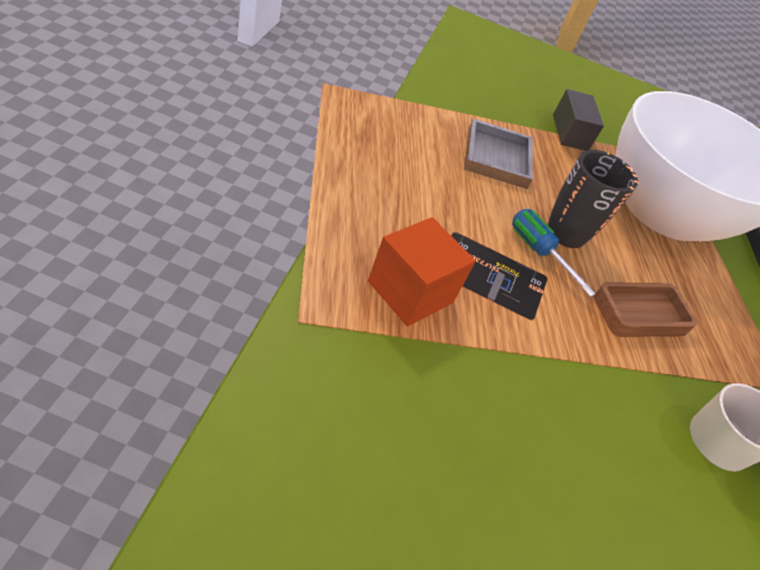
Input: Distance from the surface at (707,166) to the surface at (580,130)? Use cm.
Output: 13.6 centimeters
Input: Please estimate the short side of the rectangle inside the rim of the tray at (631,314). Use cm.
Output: 3.6 centimeters
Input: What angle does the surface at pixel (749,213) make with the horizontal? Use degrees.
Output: 86°
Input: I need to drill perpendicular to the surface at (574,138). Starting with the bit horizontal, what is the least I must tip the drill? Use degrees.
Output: 0°
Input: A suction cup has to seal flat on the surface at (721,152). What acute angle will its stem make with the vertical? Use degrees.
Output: 71°
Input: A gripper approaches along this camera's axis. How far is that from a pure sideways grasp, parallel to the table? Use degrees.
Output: 47°
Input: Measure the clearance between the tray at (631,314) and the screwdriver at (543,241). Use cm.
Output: 0.8 centimeters
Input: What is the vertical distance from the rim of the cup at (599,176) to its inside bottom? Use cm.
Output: 6.9 centimeters
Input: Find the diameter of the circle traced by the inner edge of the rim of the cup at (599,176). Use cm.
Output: 4.4 centimeters
